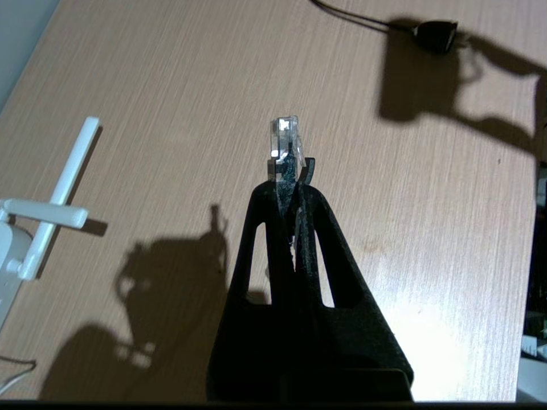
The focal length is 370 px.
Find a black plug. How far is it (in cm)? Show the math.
Position in the image: (435, 33)
Opposite edges: (413, 34), (454, 38)
Size in the image = sqrt((454 - 413)**2 + (38 - 34)**2) = 41 px
Physical size ~ 3.5 cm
Depth = focal length * physical size / size in the image = 370 * 3.5 / 41 = 31.6 cm
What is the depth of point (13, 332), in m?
0.292
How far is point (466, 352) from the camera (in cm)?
27.9
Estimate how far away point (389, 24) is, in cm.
34.9
